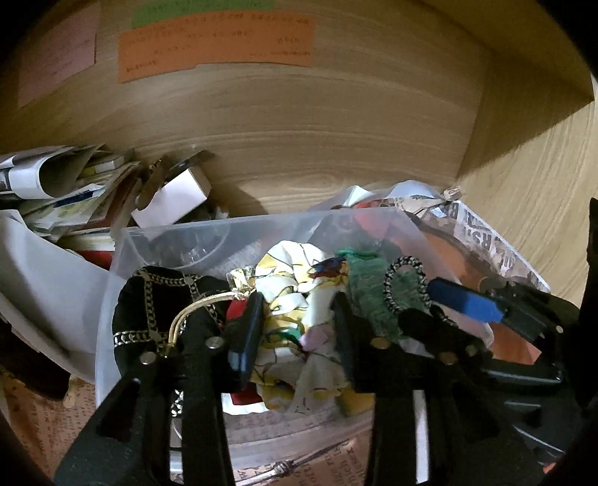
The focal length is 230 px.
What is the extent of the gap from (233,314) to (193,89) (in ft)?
0.701

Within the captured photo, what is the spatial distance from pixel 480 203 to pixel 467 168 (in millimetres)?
72

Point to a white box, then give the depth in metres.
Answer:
(176,198), 0.179 metres

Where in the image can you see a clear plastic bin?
(123, 239)

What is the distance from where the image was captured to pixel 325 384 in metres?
0.091

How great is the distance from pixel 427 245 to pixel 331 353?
140 millimetres

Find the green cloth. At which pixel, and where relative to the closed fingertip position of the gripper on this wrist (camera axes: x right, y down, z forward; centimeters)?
[366,288], offset (5.3, 0.2, 4.2)

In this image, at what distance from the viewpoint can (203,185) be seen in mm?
204

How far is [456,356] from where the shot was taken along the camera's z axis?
0.064 m

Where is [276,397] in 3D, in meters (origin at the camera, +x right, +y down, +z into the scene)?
(-0.010, 0.071, 0.087)

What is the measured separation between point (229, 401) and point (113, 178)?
19.0 centimetres

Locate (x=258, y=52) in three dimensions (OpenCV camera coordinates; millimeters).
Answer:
(-40, -189, 169)

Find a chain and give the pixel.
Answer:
(149, 305)

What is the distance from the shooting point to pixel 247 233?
19.5 cm

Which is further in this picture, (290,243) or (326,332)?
(290,243)

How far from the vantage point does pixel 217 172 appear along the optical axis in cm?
24.8

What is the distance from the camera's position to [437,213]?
1.240ft

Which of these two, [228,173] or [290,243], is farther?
[228,173]

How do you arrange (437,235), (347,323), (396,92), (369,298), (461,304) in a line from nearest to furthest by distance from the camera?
(347,323), (461,304), (369,298), (396,92), (437,235)

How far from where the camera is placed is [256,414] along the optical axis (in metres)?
0.131

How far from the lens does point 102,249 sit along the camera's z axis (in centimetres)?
14.4
